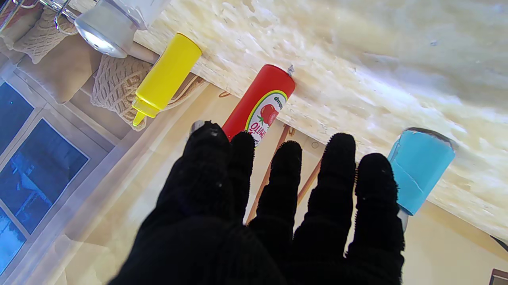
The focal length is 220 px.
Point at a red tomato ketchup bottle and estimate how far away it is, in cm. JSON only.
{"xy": [258, 108], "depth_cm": 23.6}
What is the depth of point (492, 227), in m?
0.30
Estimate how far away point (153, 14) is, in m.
0.17
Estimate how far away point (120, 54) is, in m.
0.18
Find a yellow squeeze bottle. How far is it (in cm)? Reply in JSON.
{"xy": [163, 81], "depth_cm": 32.3}
